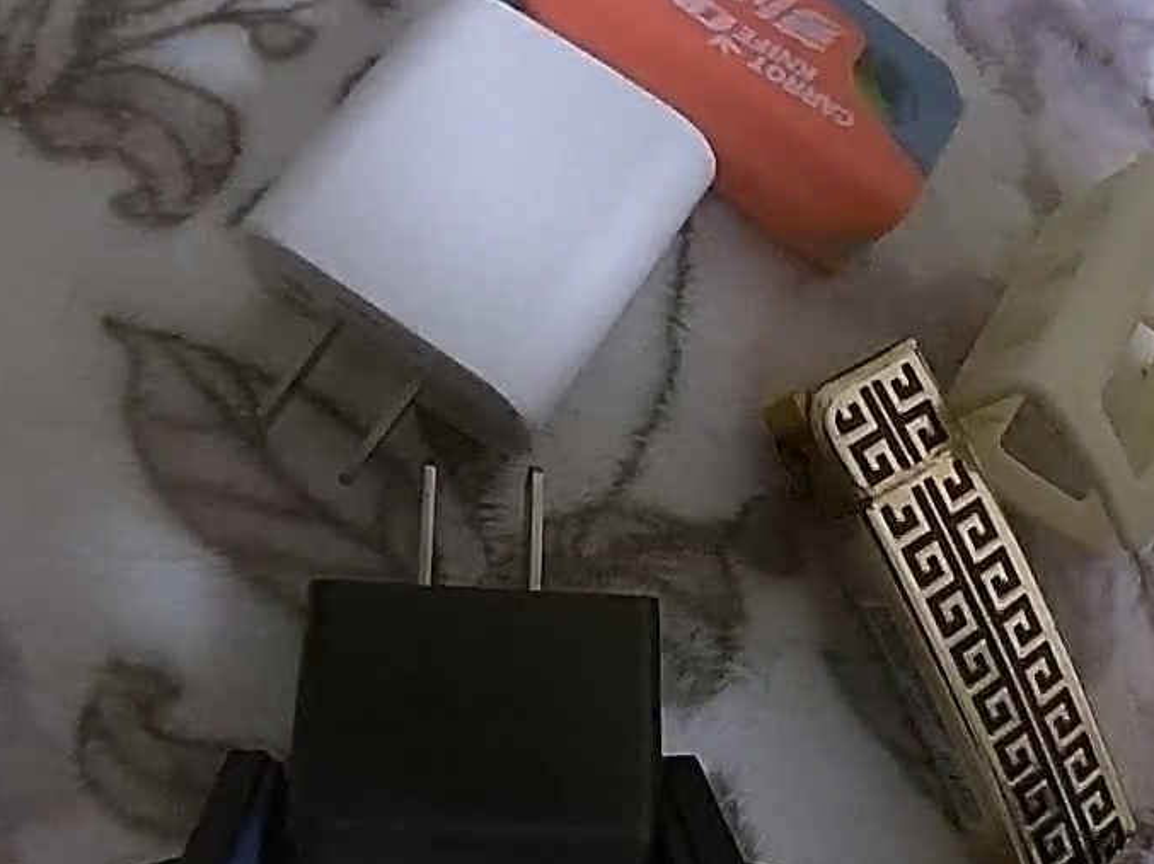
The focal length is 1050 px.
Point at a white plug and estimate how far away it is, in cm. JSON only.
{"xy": [493, 191], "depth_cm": 11.2}
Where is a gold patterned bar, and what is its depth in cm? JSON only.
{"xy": [938, 576], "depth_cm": 12.2}
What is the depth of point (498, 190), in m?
0.113
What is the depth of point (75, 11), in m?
0.137
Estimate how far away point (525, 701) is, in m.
0.104
